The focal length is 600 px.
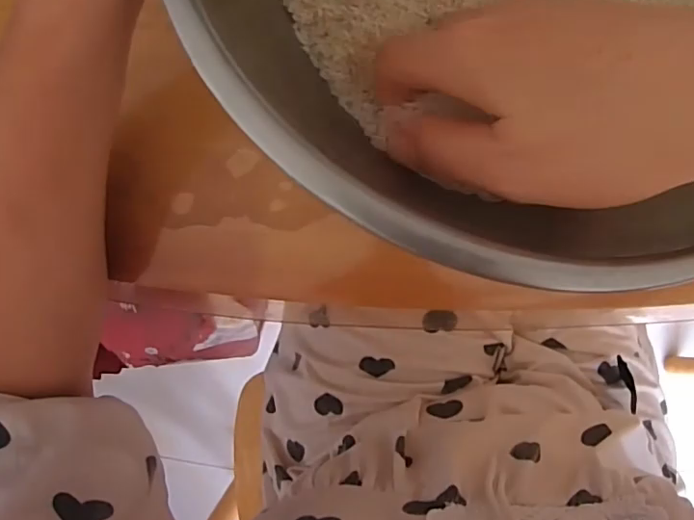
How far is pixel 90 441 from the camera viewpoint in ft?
0.782

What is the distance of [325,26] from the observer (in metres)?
0.224

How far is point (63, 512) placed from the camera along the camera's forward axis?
8.31 inches

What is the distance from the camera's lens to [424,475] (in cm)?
32.5
